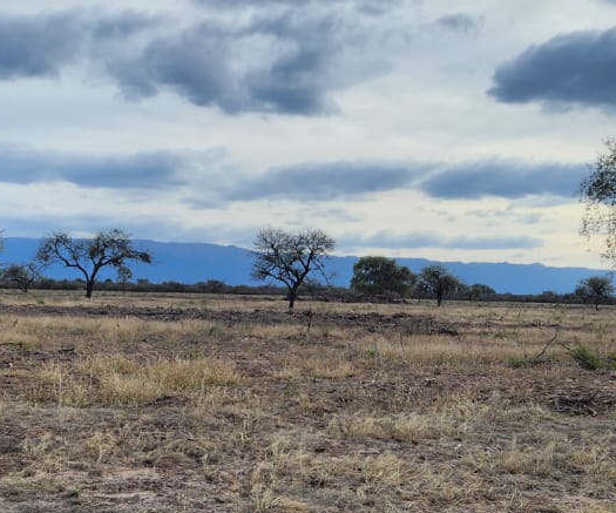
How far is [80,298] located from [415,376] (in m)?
62.0

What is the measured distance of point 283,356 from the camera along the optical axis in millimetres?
24489

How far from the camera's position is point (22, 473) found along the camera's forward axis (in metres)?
9.72

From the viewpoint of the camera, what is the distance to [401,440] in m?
12.6

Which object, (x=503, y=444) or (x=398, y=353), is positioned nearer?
(x=503, y=444)

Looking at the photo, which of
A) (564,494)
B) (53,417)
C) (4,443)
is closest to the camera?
(564,494)

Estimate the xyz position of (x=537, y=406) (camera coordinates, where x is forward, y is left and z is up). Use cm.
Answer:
(1589, -467, -309)

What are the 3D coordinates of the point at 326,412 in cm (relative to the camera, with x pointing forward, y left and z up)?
(1489, -35, -303)

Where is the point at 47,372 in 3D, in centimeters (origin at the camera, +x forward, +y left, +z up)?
(1791, 609, -274)

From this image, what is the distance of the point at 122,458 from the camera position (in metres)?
10.8

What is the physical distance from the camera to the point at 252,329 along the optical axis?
36.3 metres

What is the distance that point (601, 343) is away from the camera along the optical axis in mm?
33924

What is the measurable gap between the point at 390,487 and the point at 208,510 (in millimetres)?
2411

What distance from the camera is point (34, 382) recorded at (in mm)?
16859

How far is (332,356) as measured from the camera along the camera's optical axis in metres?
24.6

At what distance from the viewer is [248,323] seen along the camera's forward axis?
41.1 metres

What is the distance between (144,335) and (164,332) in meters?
1.45

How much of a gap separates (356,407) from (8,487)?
7830mm

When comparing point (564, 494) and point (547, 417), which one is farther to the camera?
point (547, 417)

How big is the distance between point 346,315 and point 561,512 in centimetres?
4626

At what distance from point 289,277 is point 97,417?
200 ft

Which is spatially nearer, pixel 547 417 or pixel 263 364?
pixel 547 417

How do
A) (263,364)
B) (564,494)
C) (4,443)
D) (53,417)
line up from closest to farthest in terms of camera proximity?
(564,494), (4,443), (53,417), (263,364)
